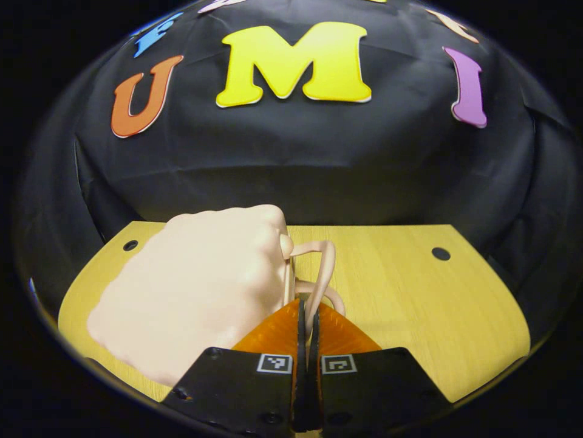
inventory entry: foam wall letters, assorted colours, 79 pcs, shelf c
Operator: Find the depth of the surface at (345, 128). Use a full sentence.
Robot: Relative to the camera, the surface at (345, 128) sits at a depth of 34.3cm.
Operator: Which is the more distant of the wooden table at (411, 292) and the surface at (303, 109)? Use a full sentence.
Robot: In terms of distance to the camera, between the wooden table at (411, 292) and the surface at (303, 109) the larger belongs to the surface at (303, 109).
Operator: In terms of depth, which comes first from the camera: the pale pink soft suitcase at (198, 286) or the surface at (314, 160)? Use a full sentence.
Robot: Of the pale pink soft suitcase at (198, 286) and the surface at (314, 160), the shallower in depth is the pale pink soft suitcase at (198, 286).
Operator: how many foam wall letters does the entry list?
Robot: 79 pcs
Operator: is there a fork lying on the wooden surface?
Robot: no, no fork there
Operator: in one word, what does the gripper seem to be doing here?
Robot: grasping
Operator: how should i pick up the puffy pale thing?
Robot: hold it by its loop handle
